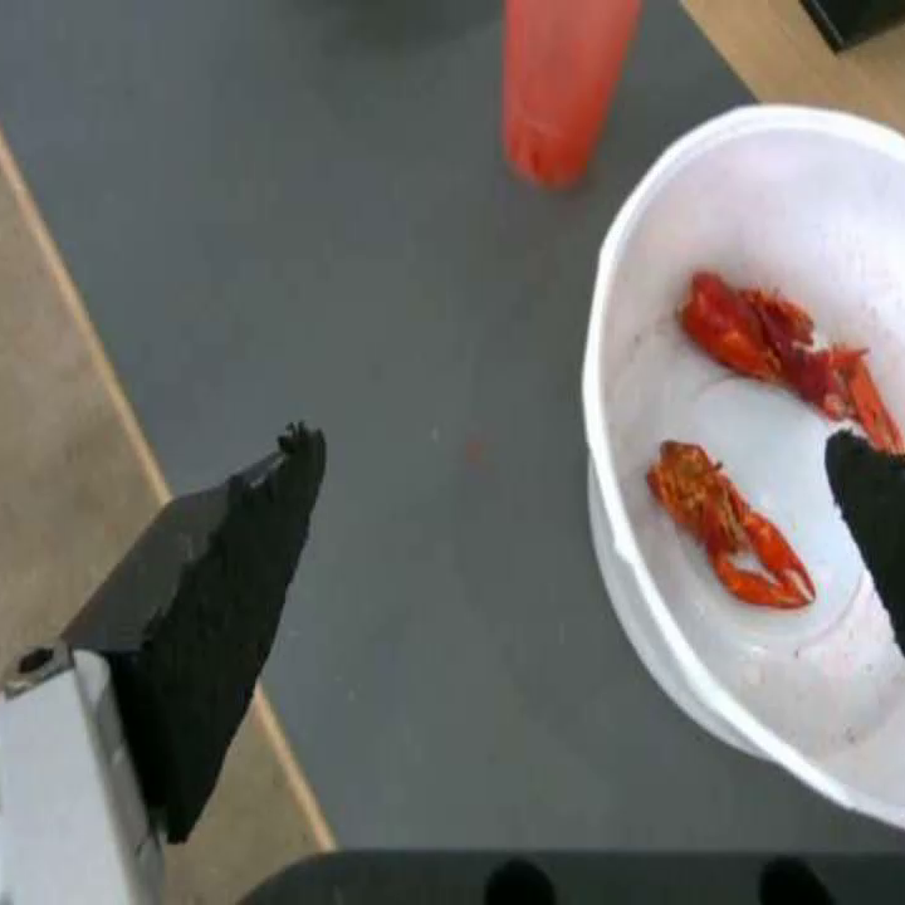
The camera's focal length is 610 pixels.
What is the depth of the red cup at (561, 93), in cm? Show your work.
Physical size: about 6.0 cm
Edge pixels: (503, 93), (614, 93)
Apparent size = 614 - 503 = 111 px
Distance from the camera = focal length * physical size / apparent size = 610 * 6.0 / 111 = 33.0 cm
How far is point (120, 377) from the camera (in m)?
0.287
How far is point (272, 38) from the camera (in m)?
0.363
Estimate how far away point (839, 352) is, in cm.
34.2
